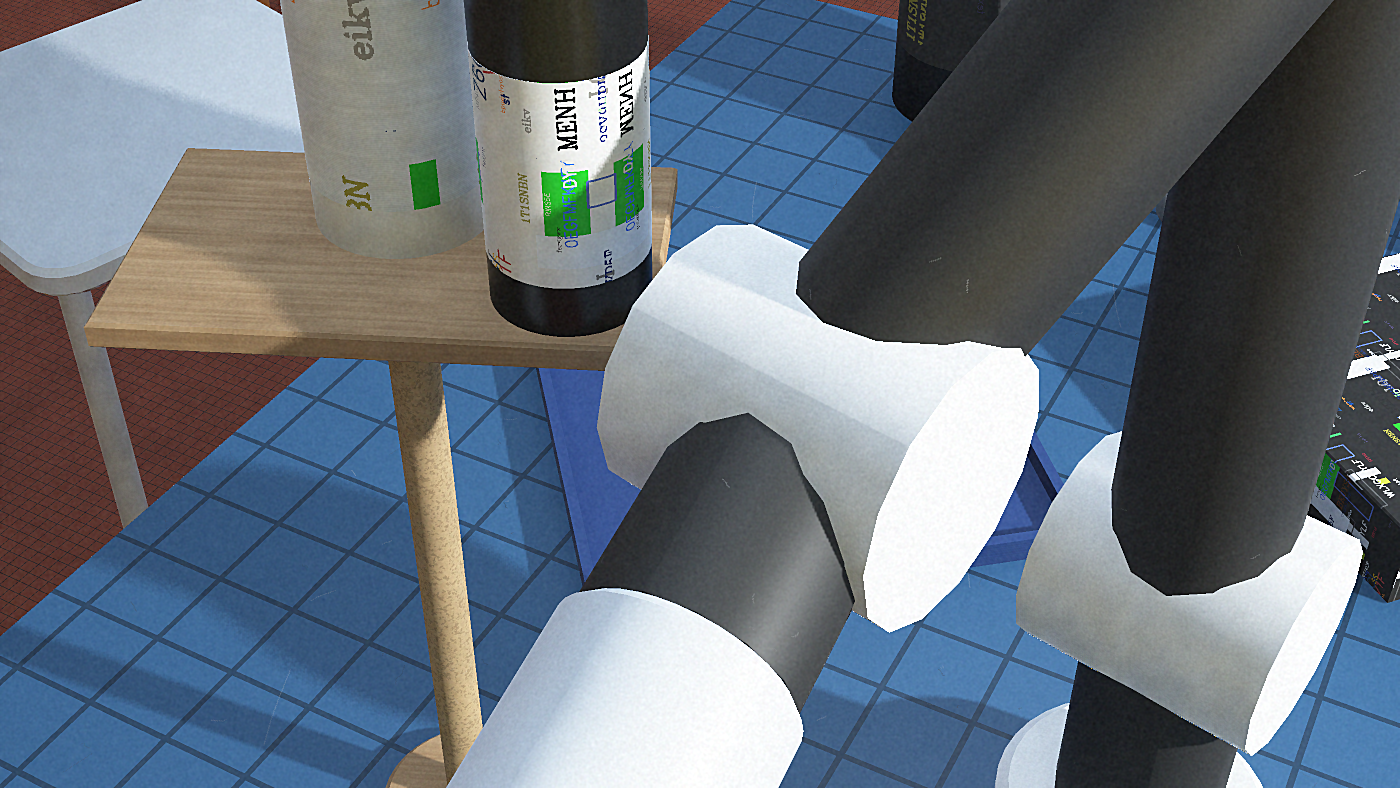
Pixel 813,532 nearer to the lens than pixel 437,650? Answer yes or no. yes
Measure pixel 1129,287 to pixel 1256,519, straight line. 419 mm
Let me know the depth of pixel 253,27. 1869 mm
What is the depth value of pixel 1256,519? 470 mm
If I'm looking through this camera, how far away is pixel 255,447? 778 mm
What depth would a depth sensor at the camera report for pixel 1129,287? 875 mm
